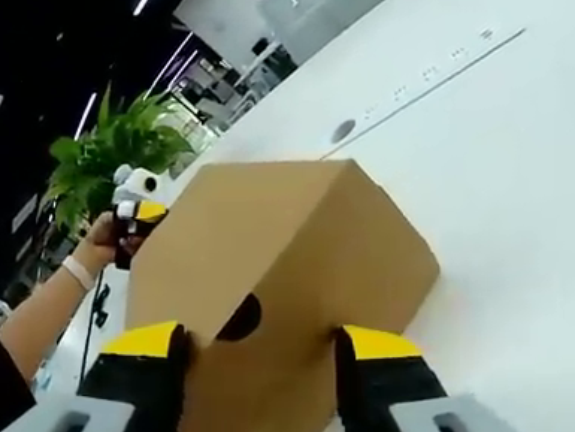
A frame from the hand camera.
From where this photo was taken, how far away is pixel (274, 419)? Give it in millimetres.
125 mm

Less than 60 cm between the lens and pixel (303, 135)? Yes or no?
yes

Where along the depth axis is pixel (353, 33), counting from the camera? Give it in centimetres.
66.5 cm

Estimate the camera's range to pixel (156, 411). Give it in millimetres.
63 mm

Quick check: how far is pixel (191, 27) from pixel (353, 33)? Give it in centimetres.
478.3 cm

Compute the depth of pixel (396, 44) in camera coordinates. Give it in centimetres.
41.9 cm

